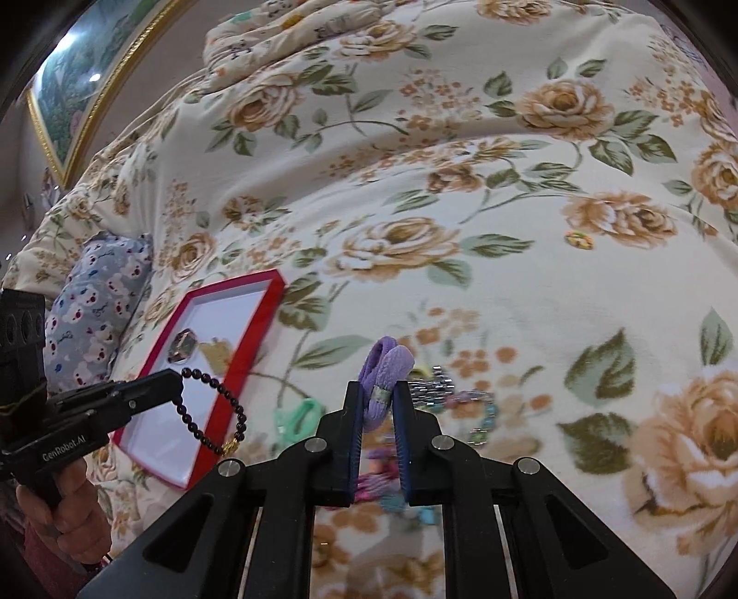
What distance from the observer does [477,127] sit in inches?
15.23

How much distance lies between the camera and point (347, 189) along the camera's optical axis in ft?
1.54

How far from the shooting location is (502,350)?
18.7 cm

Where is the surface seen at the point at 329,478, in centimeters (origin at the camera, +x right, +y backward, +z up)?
(-1.2, -6.8, -4.5)

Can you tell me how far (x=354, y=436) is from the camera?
85 millimetres

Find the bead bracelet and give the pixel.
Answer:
(213, 411)

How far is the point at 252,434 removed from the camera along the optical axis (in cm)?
21.9

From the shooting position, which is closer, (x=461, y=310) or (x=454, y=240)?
(x=461, y=310)

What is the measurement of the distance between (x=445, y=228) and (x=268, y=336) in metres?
0.24

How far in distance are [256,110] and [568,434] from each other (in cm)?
68.1

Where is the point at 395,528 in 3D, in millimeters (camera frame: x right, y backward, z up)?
(12, -129, -122)

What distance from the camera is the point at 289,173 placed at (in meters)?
0.50

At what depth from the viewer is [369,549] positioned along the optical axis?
0.12 m

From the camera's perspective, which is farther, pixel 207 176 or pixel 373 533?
pixel 207 176

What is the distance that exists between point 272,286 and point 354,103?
374 mm

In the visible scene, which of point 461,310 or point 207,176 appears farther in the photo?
point 207,176

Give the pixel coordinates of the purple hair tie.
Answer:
(385, 373)

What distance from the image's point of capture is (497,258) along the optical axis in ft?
0.81

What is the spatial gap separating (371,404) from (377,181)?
0.42m
